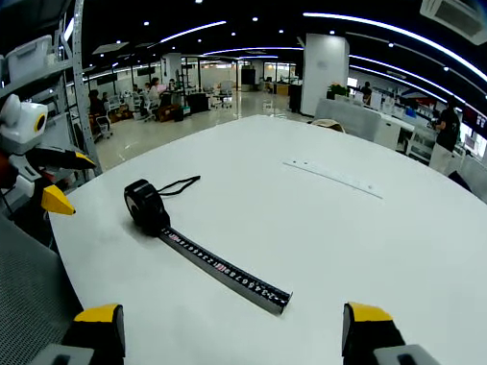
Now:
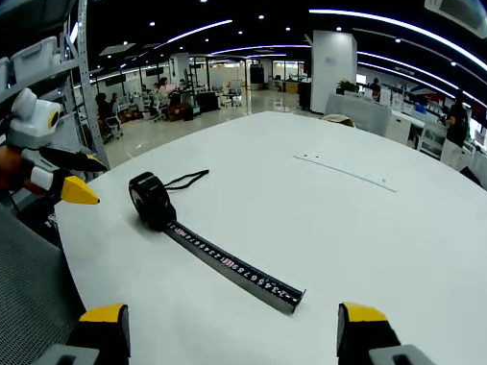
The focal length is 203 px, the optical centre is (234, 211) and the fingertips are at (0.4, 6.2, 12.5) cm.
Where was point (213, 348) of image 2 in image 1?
[207, 347]
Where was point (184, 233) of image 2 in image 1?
[178, 239]
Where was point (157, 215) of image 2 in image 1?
[152, 222]
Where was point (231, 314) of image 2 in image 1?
[223, 315]
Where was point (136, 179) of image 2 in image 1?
[132, 186]
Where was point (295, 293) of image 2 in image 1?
[282, 295]
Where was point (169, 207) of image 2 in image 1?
[163, 214]
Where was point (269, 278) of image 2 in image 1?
[259, 281]
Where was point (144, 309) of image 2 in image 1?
[140, 312]
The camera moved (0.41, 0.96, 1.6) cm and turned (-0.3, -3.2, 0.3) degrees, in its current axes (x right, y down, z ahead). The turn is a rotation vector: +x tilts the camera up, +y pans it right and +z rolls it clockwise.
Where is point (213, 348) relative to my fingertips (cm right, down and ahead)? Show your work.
In image 1: (207, 347)
Lens distortion: too large to triangulate
Estimated depth ≈ 17.4 cm
Right of the camera ≈ -2.2 cm
Down from the camera ≈ 14.1 cm
From the fingertips = (right, down, depth) - fingertips = (-2.2, 14.1, 17.4) - (0.4, 6.2, 12.5) = (-2.6, 7.9, 4.9) cm
Would closing now pinch that exact spot? no
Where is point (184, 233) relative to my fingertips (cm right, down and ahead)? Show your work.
In image 1: (178, 239)
Lens distortion: small
With the camera's turn undone = (178, 239) rotated by (0.3, 3.2, -0.3) degrees = (190, 238)
Shift in x = 190 - 184 = 6 px, too small to triangulate
Estimated depth ≈ 30.3 cm
Right of the camera ≈ -7.7 cm
Down from the camera ≈ 3.4 cm
From the fingertips = (right, down, depth) - fingertips = (-7.7, 3.4, 30.3) - (0.4, 6.2, 12.5) = (-8.1, -2.8, 17.8) cm
Would closing now pinch that exact spot? no
